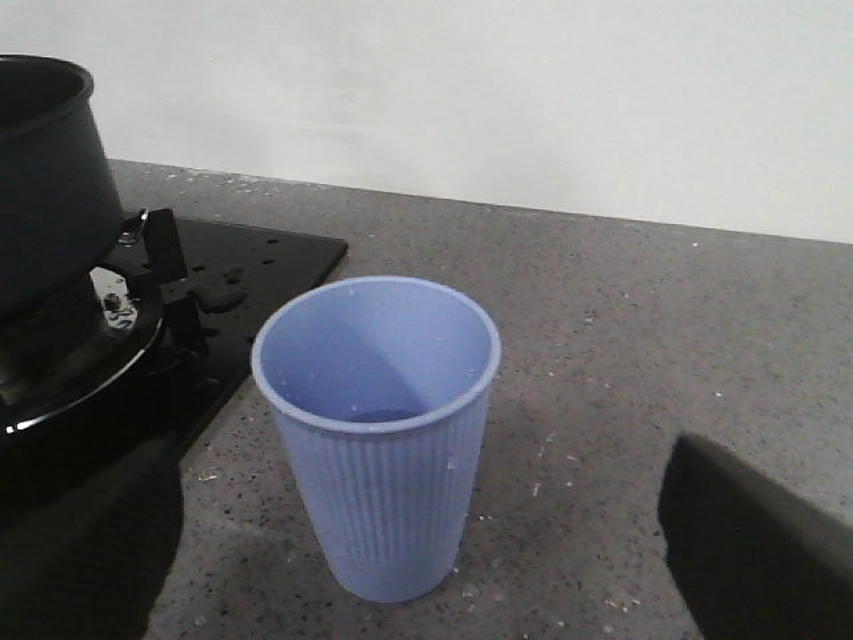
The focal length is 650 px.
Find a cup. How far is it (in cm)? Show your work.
Pixel: (375, 367)
Endpoints: (346, 280), (455, 556)
Size in pixels = √((455 - 346)² + (556 - 280)²) = 297 px
Real size ≈ 11.7 cm
Distance from the camera = focal length · real size / size in pixels = 650 · 11.7 / 297 = 25.6 cm
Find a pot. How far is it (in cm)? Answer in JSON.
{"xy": [60, 207], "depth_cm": 31.3}
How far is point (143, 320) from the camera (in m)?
0.394
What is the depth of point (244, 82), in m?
0.542
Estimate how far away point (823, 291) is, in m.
0.450
